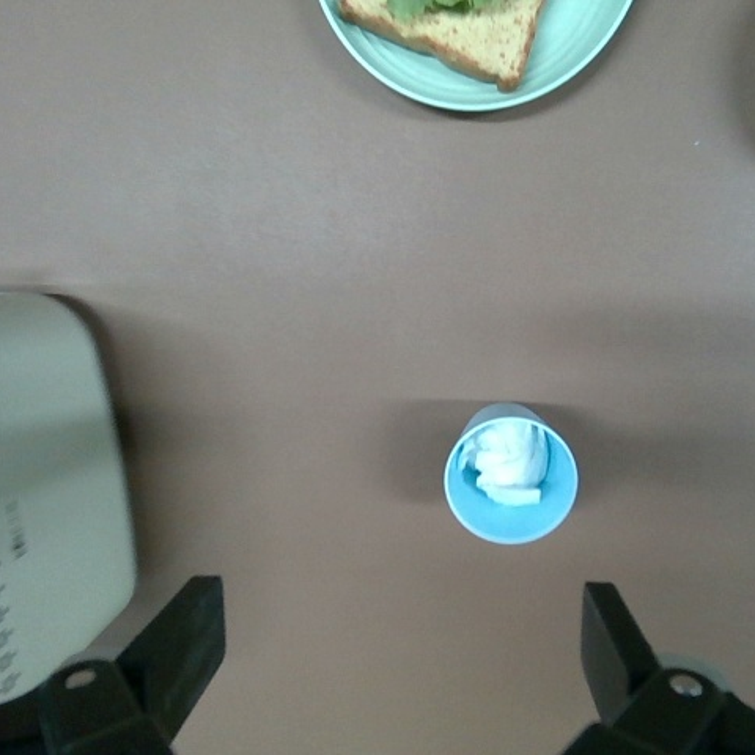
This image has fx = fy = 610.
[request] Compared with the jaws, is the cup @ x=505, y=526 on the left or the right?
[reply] Right
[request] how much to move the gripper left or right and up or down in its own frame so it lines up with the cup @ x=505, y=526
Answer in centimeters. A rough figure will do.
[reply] Right: 5 cm, then down: 4 cm
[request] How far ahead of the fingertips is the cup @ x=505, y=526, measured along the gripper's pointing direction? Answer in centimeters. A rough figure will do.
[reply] 21 cm
